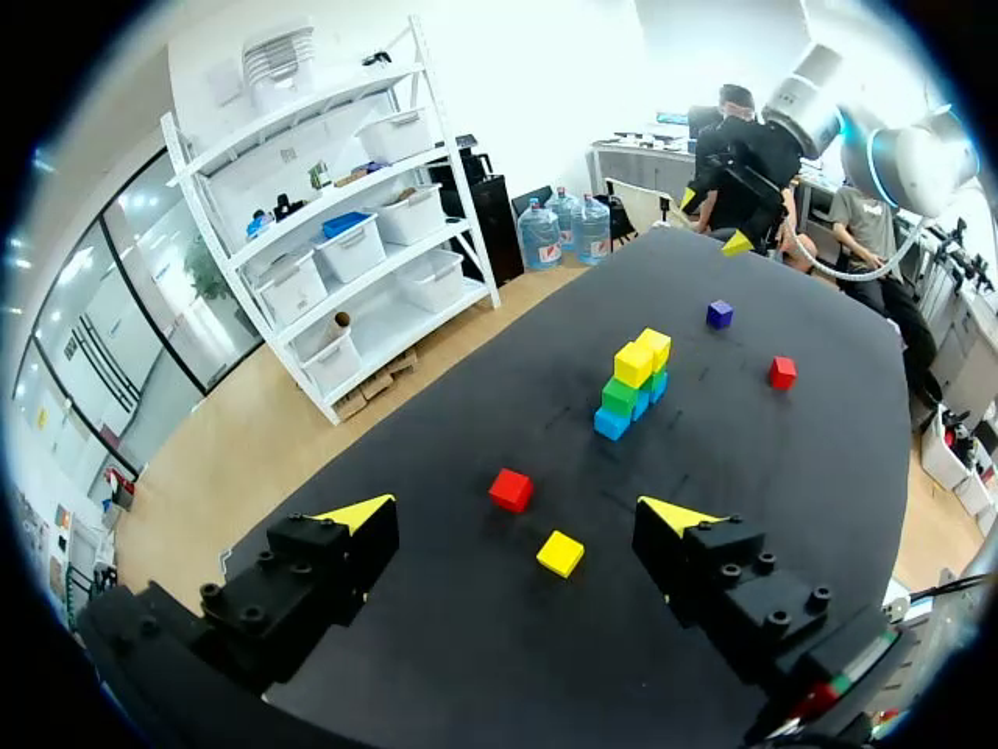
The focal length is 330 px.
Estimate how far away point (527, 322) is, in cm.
52.8
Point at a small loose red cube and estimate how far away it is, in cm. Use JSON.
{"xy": [510, 489], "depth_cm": 30.6}
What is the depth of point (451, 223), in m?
1.488
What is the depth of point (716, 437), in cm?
32.0
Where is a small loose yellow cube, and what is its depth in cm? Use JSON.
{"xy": [560, 553], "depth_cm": 25.2}
